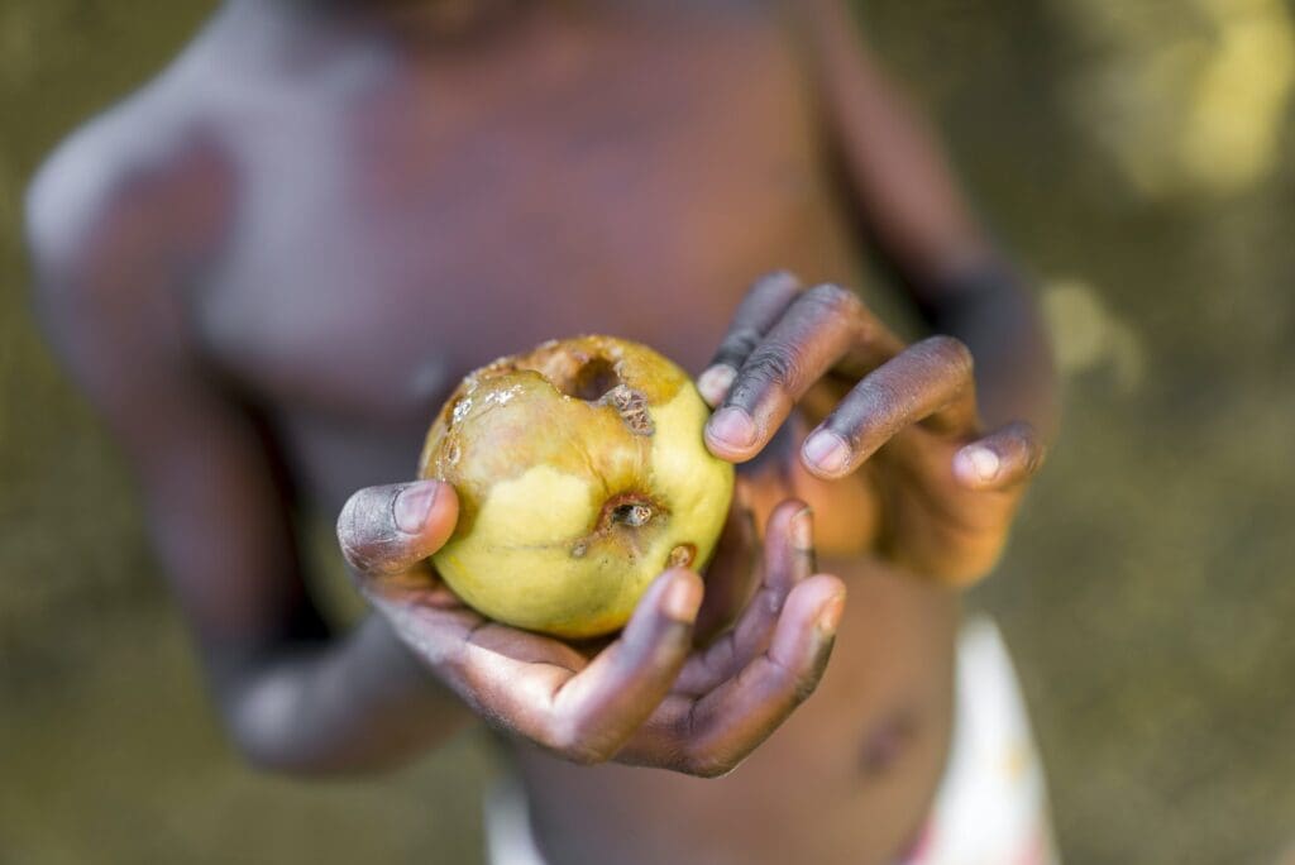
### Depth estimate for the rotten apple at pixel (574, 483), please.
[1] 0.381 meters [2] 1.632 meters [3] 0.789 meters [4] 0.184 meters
[1]

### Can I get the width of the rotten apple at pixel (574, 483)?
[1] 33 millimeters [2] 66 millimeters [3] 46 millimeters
[2]

